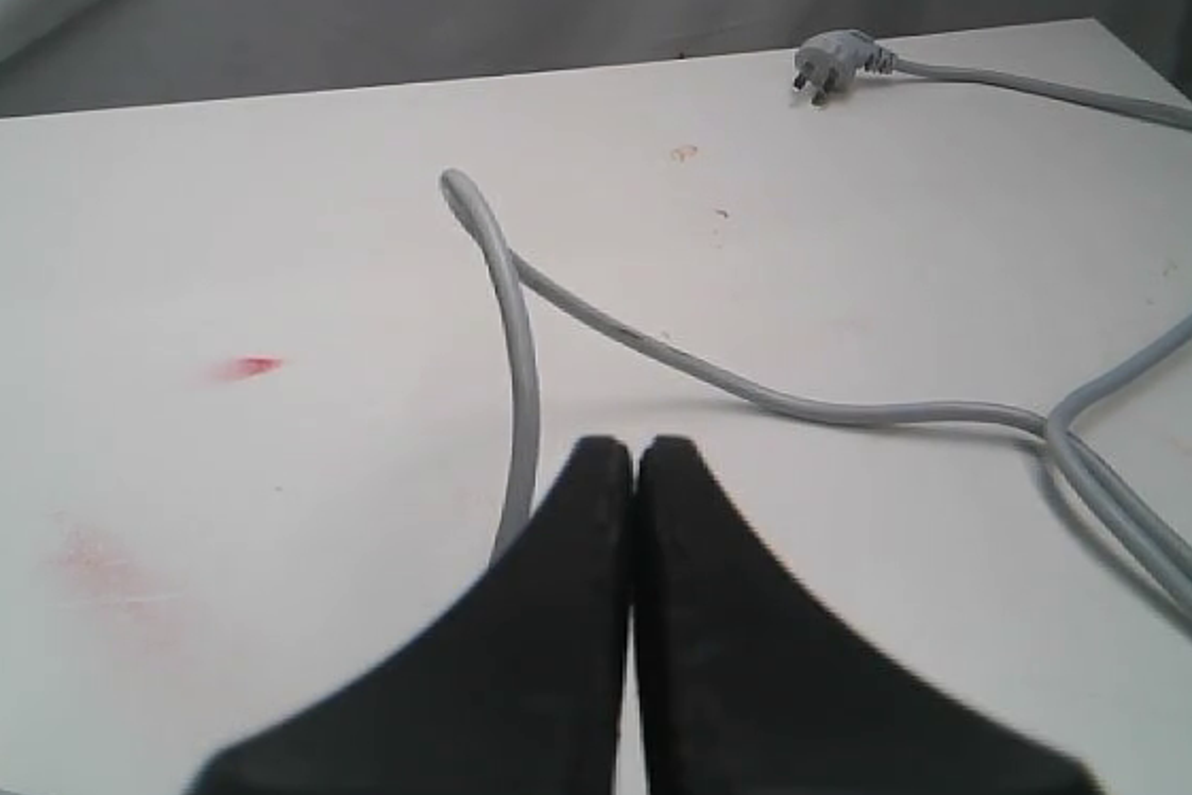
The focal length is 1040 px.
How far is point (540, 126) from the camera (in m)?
0.616
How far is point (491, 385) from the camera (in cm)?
42.3
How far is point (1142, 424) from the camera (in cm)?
37.9
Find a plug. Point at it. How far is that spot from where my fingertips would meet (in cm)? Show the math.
Where the fingertips would meet: pixel (633, 564), depth ≈ 12.0 cm
Plug: pixel (836, 62), depth ≈ 60.2 cm
Forward = object depth − fingertip depth = 60.2 − 12.0 = 48.2 cm
Right of the fingertips ≈ 12.2 cm
Down from the fingertips ≈ -15.3 cm
Distance = √(forward² + right² + down²) = √(48.2² + 12.2² + (-15.3)²) = 52.0 cm
